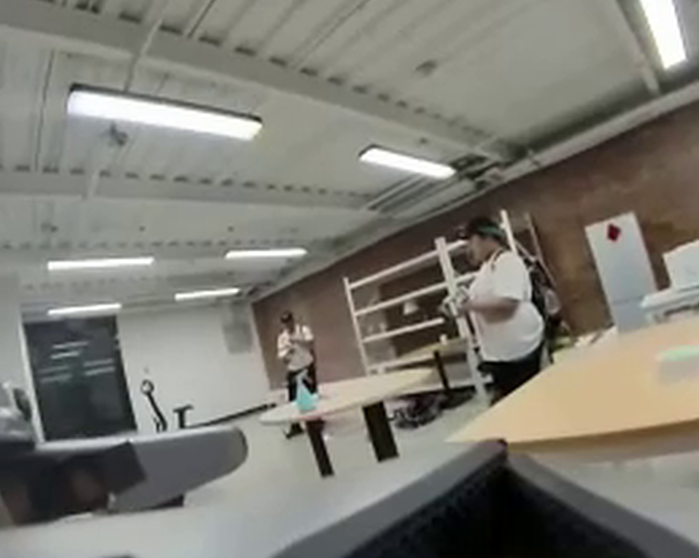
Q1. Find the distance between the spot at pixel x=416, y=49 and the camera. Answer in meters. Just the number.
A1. 2.70

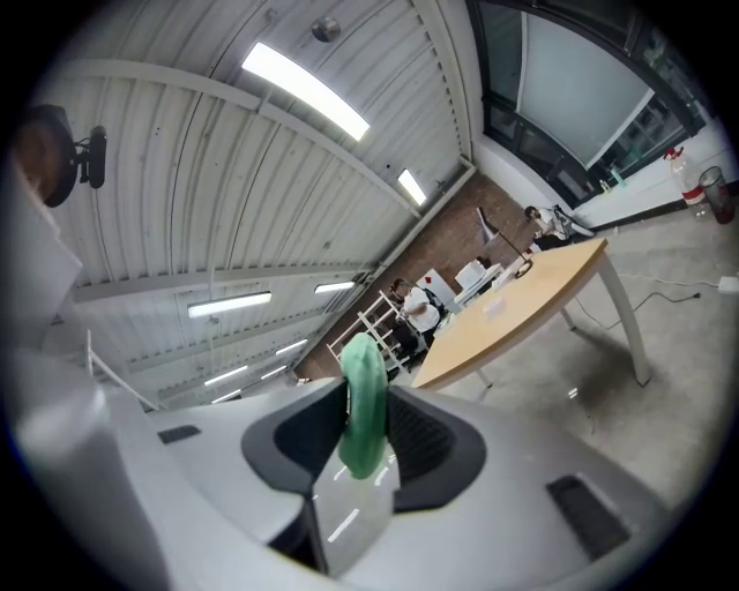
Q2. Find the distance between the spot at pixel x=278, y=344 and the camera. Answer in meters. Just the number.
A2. 5.43

